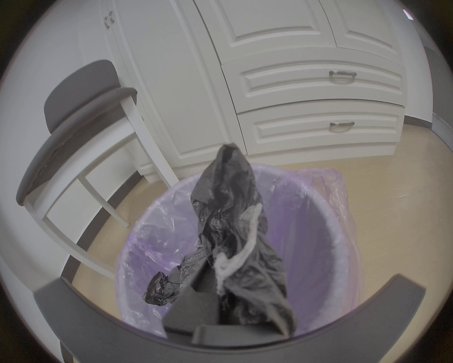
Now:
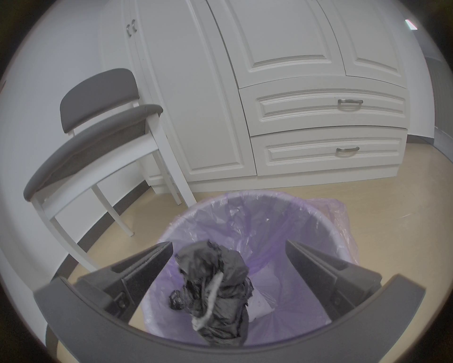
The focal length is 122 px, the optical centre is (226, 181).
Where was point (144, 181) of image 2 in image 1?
[136, 171]
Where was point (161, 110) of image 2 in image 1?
[135, 93]
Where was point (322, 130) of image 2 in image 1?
[313, 103]
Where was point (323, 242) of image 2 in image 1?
[312, 218]
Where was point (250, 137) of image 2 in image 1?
[237, 114]
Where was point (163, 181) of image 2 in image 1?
[153, 169]
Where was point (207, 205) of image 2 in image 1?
[185, 185]
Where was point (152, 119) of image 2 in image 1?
[125, 102]
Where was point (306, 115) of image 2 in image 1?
[295, 88]
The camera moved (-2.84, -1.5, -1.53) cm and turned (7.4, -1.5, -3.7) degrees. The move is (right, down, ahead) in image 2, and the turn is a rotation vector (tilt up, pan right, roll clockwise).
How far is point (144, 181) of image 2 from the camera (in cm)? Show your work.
Match in image 1: (136, 171)
Lens distortion: too large to triangulate
Depth: about 99.7 cm
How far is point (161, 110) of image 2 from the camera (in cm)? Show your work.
Match in image 1: (135, 93)
Lens distortion: too large to triangulate
Depth: about 22.0 cm
